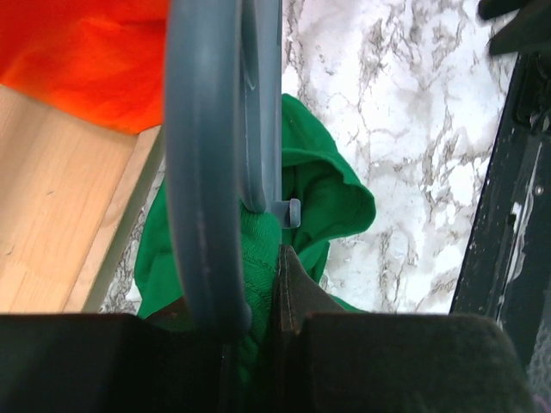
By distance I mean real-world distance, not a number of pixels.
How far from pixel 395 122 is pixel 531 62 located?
8.94 inches

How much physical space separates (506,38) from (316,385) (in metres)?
0.228

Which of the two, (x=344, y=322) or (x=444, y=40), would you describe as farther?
(x=444, y=40)

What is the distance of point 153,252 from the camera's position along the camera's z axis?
0.360 m

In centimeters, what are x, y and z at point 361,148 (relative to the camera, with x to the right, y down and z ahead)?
(10.4, -7.9, 42.7)

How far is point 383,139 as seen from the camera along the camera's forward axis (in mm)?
433

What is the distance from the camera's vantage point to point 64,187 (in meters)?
0.361

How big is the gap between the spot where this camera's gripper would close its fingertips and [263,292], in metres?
0.058

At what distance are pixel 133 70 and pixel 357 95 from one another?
0.879 feet

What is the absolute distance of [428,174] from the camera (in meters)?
0.439

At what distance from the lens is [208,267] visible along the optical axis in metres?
0.048

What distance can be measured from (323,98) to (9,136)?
356 mm

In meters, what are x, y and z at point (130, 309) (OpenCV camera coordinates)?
(-0.162, 0.107, 0.365)

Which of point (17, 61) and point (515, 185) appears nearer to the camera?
point (17, 61)

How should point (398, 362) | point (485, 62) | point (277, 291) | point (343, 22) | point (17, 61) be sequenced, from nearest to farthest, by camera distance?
point (398, 362) < point (277, 291) < point (17, 61) < point (343, 22) < point (485, 62)

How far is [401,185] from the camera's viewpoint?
431 millimetres

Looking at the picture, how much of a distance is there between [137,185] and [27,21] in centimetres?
19.1

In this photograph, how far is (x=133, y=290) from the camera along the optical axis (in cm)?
36.7

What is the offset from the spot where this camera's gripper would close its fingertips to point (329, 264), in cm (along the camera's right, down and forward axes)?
(6.8, 4.6, 25.7)

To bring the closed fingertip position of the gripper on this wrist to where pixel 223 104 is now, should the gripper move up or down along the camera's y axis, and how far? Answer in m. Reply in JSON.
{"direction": "up", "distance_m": 0.032}

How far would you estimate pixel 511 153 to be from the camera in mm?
464

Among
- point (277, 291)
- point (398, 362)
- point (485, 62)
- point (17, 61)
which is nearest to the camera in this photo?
point (398, 362)

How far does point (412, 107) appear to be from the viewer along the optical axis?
444mm

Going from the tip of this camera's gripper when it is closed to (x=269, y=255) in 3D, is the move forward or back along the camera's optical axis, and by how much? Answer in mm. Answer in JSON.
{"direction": "back", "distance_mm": 42}

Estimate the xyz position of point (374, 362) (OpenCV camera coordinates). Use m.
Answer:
(0.009, 0.014, 0.031)

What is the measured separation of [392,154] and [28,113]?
16.72 inches
